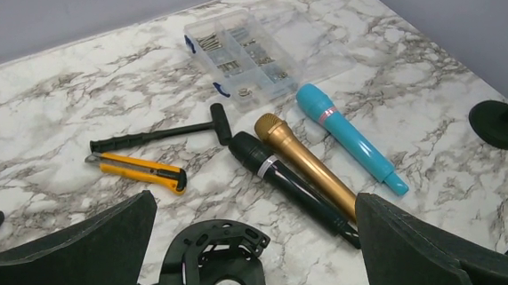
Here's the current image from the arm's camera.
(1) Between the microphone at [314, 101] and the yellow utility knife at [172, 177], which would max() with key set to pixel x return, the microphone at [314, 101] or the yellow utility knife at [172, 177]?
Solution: the microphone
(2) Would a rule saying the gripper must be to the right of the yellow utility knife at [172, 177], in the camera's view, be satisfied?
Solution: yes
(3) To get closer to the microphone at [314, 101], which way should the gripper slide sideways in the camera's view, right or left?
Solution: right
